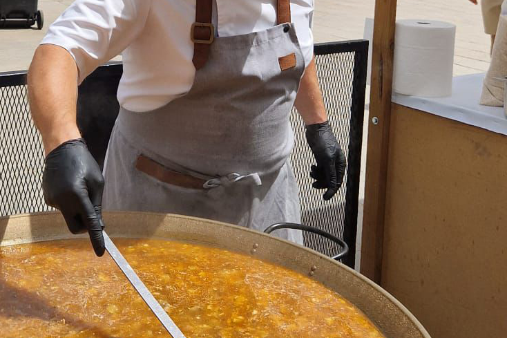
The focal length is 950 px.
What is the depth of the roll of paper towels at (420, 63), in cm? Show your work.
Endpoints: (423, 20), (423, 98)
True size ≈ 27.1 cm
Size in the image = 98 − 20 = 78 px
Depth = focal length × true size / size in the image = 950 × 27.1 / 78 = 330.1 cm
